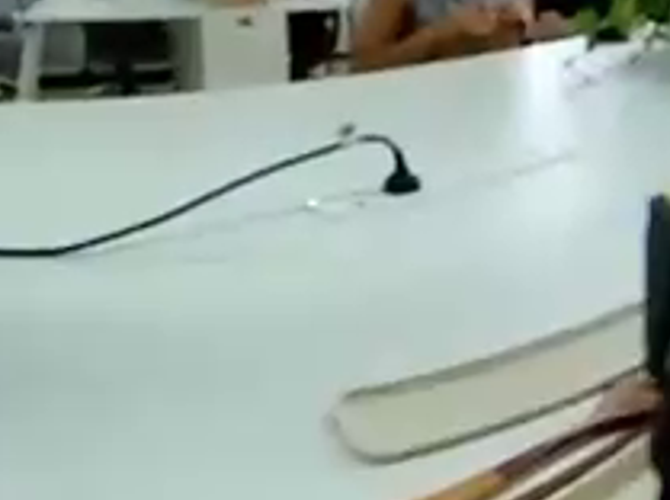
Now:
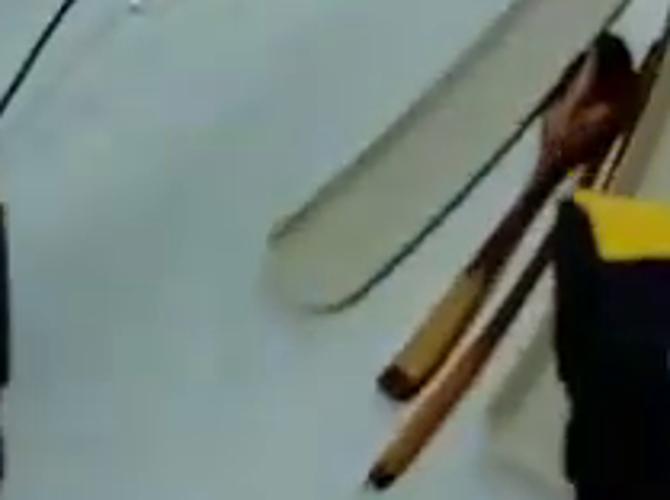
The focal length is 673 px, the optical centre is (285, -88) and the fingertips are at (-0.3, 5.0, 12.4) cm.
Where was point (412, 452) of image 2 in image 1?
out of view
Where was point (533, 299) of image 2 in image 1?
out of view
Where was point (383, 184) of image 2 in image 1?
[457, 392]
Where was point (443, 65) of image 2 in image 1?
[541, 334]
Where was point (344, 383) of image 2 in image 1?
out of view
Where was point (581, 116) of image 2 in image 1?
[638, 395]
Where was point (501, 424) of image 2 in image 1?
out of view
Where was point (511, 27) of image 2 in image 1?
[604, 327]
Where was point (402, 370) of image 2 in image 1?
out of view
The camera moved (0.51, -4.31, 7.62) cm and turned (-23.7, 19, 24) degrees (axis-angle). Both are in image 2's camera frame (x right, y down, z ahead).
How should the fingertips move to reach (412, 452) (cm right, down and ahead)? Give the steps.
In image 1: out of view, so can't triangulate
Estimated depth ≈ 16.6 cm
Right of the camera ≈ 4.2 cm
Down from the camera ≈ 17.9 cm
From the fingertips = (right, down, depth) - fingertips = (4.2, 17.9, 16.6) - (-0.3, 5.0, 12.4) = (4.5, 12.9, 4.2) cm
Is that point where the fingertips would close? no
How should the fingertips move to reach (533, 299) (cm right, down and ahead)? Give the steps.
In image 1: out of view, so can't triangulate
Estimated depth ≈ 20.2 cm
Right of the camera ≈ 9.0 cm
Down from the camera ≈ 14.0 cm
From the fingertips = (right, down, depth) - fingertips = (9.0, 14.0, 20.2) - (-0.3, 5.0, 12.4) = (9.3, 9.0, 7.8) cm
Is that point where the fingertips would close? no
